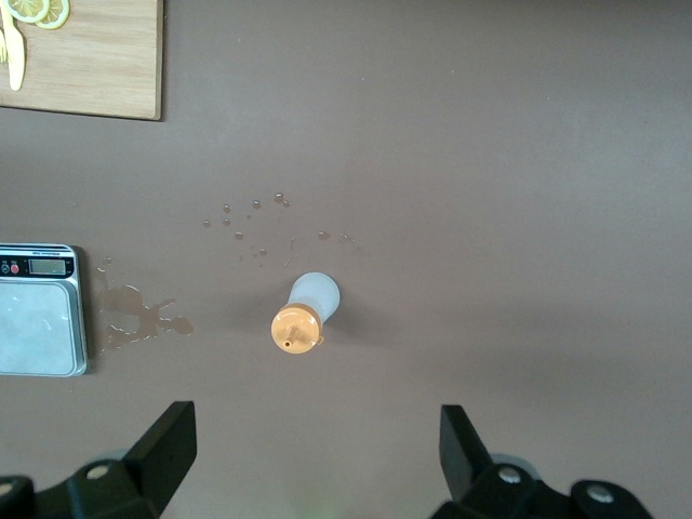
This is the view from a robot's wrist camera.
What's the difference between how far the spot at (141, 30) is and how far the spot at (610, 498) is from the camera? It's 45.9 cm farther away.
Say the depth of the spot at (655, 212). The depth is 56.6 cm.
How far off is the spot at (607, 36) from whoever took this picture? Maybe 53.3 cm.
What distance separates the spot at (637, 145) from the camera? The spot at (637, 145) sits about 55.3 cm away.
depth from camera for the spot at (569, 398) The depth is 61.8 cm.
How far does the camera sit from the spot at (641, 107)? 54.5 cm from the camera.
Calculate the distance from the spot at (141, 30) to the spot at (610, 498). About 67.3 cm, straight-line.
